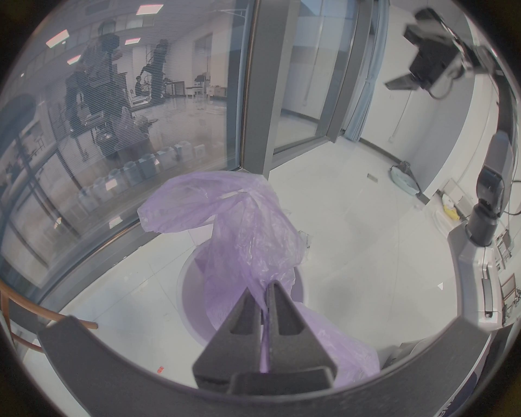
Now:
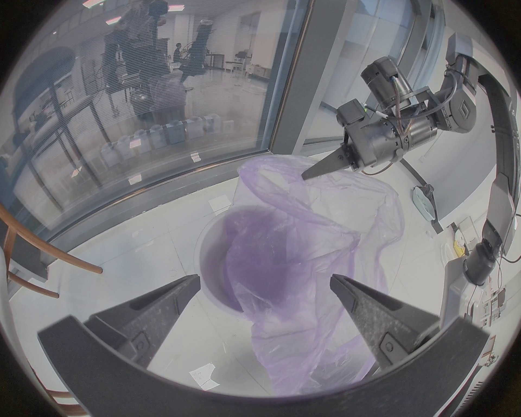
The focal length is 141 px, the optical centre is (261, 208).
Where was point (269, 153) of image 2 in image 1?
[241, 170]
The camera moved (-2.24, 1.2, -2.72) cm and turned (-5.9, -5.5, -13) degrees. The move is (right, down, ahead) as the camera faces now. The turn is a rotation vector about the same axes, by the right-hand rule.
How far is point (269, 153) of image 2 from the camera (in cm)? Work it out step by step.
Same point in image 1: (241, 170)
Lens distortion: small
Without the rotation = (241, 170) rotated by (5.9, 5.5, 13) degrees = (265, 152)
Parallax in x = 265 - 269 = -4 px, too small to triangulate
Depth ~ 77.0 cm
